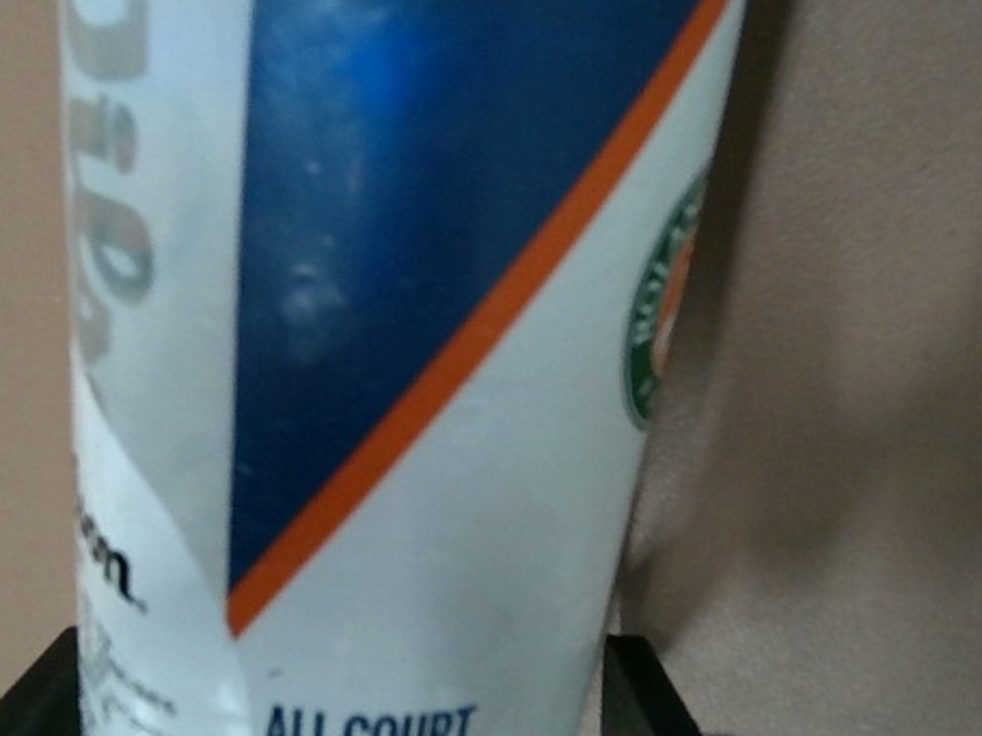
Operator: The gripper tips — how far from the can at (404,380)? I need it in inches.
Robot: 3.9 in
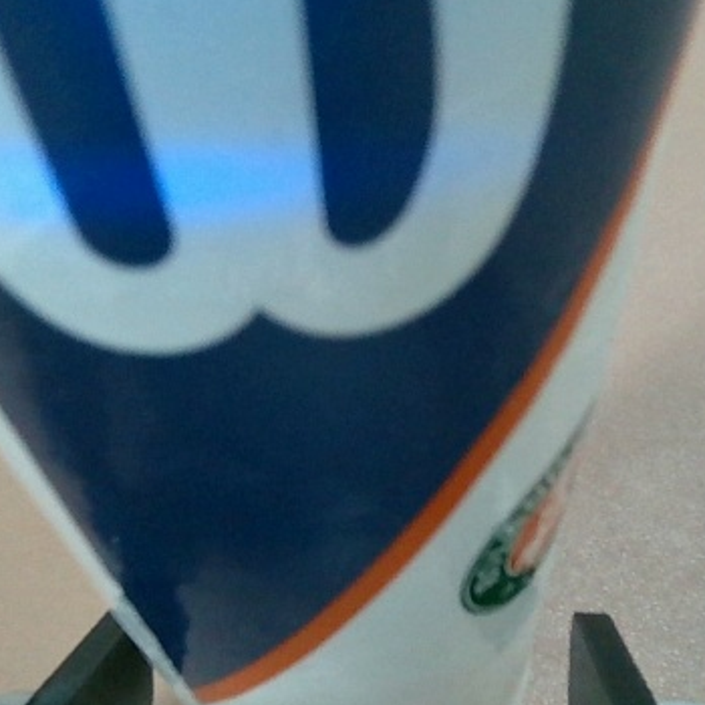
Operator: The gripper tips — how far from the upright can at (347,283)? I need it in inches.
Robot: 4.6 in
